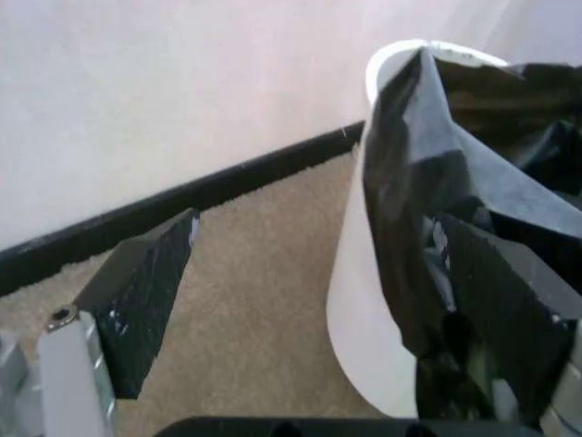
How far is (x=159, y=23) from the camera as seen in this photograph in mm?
343

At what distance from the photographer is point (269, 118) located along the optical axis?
51.2 cm

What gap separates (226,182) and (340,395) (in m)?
0.314

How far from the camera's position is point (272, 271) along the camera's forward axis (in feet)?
1.580

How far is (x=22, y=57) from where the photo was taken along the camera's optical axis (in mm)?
290

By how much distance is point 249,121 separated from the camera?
0.490 meters

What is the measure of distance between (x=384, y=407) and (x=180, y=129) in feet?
1.279

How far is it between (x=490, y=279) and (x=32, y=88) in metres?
0.409

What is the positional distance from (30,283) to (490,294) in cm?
52.0

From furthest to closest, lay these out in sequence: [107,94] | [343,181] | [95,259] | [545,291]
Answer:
1. [343,181]
2. [95,259]
3. [107,94]
4. [545,291]

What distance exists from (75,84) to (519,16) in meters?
1.068

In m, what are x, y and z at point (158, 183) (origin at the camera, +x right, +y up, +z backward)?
(-0.200, 0.039, -0.451)

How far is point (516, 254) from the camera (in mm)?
90

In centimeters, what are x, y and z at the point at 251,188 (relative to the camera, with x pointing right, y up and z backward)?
(-7.4, 4.2, -56.2)

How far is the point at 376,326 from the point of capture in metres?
0.319

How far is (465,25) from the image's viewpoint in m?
0.708

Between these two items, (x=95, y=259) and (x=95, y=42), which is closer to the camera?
(x=95, y=42)

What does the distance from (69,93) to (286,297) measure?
334mm

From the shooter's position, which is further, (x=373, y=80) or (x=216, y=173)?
(x=216, y=173)

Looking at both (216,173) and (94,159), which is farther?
(216,173)

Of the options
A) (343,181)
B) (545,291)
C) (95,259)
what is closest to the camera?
(545,291)

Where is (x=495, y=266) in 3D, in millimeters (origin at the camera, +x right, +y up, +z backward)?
(63, -11, -92)

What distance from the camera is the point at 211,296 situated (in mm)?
439
